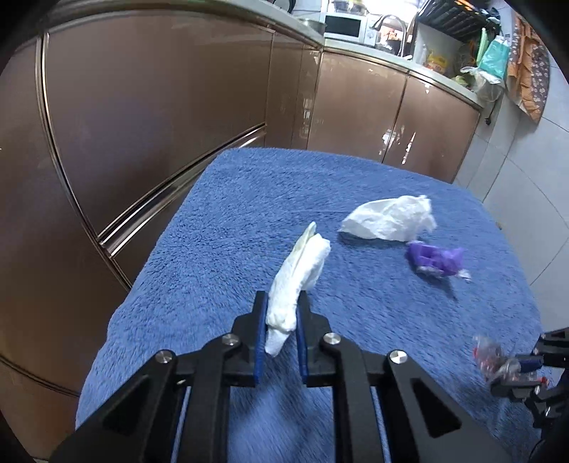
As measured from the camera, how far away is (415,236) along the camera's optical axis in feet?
0.74

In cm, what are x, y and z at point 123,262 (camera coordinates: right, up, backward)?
(-25.4, -3.7, -28.2)

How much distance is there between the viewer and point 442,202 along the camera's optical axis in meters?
0.31

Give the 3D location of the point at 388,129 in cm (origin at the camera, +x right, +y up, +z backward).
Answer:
(56.2, 58.0, -94.1)

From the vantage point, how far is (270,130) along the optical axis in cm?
65.6

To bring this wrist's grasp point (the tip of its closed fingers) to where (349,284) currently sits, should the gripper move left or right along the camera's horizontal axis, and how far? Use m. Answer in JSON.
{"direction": "right", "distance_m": 0.060}

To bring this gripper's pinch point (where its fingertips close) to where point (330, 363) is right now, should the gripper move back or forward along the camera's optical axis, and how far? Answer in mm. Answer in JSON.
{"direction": "back", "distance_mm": 62}

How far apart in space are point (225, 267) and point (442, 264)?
0.701 feet

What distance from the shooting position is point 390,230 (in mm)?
211

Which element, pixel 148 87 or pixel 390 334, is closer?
pixel 390 334

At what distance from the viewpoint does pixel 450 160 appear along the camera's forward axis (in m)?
0.88

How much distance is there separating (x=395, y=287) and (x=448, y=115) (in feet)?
3.75

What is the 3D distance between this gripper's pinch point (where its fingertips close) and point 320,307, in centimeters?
5.1

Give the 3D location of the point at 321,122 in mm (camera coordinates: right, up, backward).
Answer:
(218, 644, -1068)

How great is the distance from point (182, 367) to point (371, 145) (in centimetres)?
124.6

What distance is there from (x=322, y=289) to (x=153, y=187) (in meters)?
0.30

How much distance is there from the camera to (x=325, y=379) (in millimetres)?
64

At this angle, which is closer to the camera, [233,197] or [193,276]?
[193,276]

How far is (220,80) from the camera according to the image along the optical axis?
1.105ft

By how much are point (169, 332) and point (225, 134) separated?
0.44 m

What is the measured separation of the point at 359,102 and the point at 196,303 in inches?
45.71

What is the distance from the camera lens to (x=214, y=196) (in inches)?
9.98

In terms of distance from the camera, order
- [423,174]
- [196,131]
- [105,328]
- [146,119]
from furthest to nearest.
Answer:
[423,174], [196,131], [105,328], [146,119]

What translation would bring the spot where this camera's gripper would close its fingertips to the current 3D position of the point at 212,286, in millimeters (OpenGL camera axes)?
(-57, -3, -39)

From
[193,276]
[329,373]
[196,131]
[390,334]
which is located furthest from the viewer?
[196,131]

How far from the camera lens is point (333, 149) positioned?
1151 millimetres

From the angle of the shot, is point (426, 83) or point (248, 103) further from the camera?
point (426, 83)
